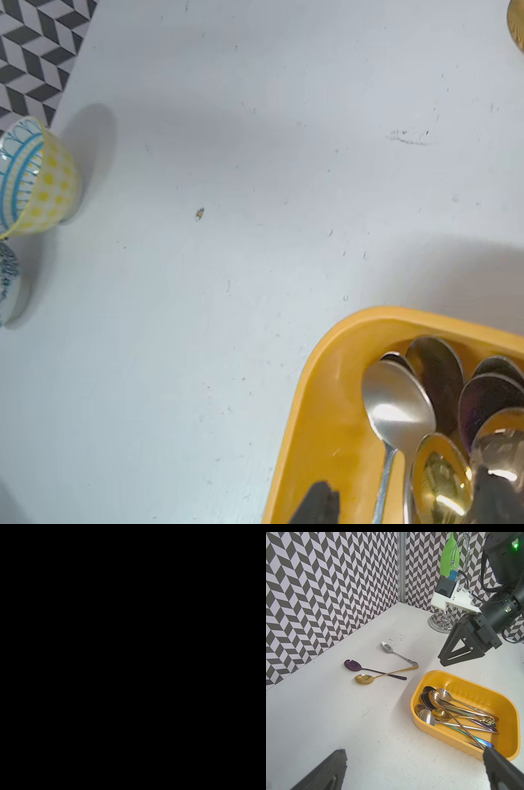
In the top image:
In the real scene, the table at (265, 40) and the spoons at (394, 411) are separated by 315 millimetres, point to point.
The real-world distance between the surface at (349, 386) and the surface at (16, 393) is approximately 405 millimetres.
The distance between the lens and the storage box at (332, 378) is 225 millimetres.
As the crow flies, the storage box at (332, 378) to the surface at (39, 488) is 349 millimetres.
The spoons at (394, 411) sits 208 millimetres from the camera.
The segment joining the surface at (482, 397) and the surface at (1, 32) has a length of 676 millimetres.
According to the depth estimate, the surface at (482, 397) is 174 millimetres from the camera.
